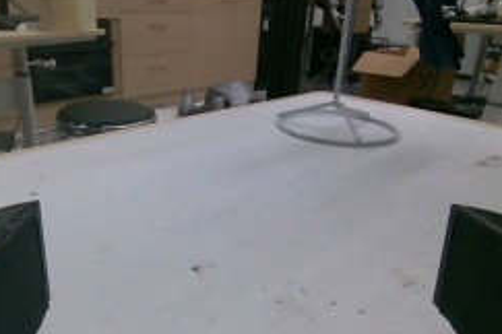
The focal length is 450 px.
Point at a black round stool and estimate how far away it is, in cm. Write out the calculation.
Position in the image: (91, 116)
Edges: (59, 121), (149, 108)
Size in pixels = sqrt((149 - 59)^2 + (121 - 108)^2) = 91 px
Real size ≈ 29.4 cm
Depth = focal length * real size / size in pixels = 450 * 29.4 / 91 = 145.4 cm
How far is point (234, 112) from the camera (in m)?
0.574
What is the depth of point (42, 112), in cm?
274.3
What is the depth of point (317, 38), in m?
3.621
